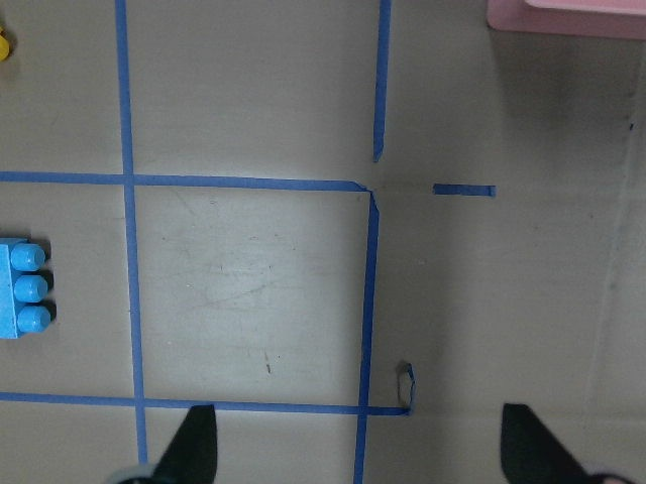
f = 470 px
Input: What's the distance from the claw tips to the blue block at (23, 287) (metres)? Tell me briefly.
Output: The gap is 0.422 m.
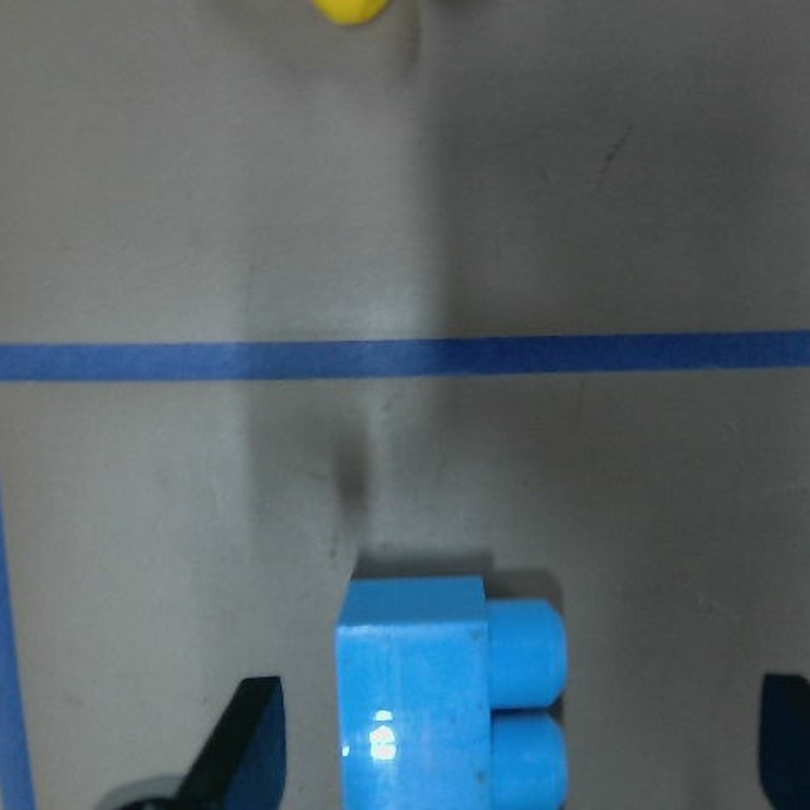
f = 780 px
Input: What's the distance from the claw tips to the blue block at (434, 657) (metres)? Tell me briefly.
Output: The gap is 0.037 m.
